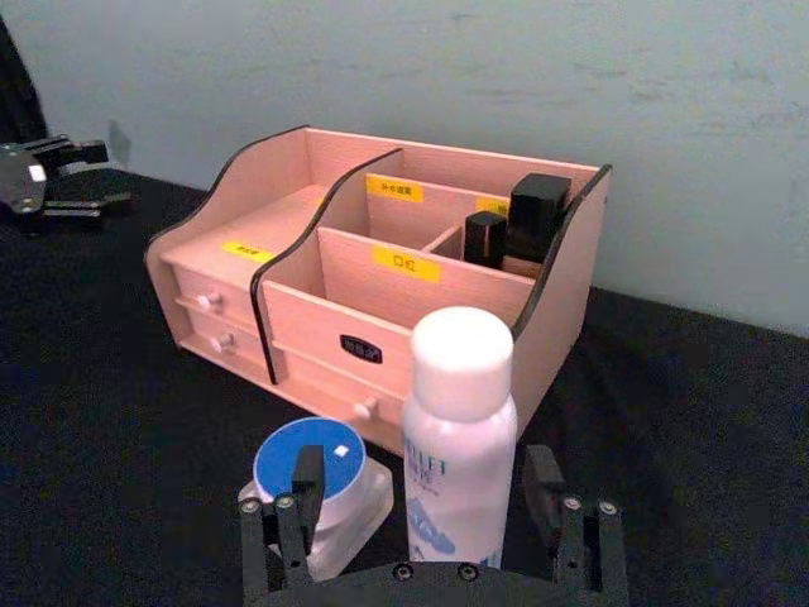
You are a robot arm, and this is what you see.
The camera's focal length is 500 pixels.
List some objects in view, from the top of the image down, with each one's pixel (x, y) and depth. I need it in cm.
- pink wooden desk organizer: [306, 272]; 34.9 cm
- white jar with blue lid: [358, 495]; 23.3 cm

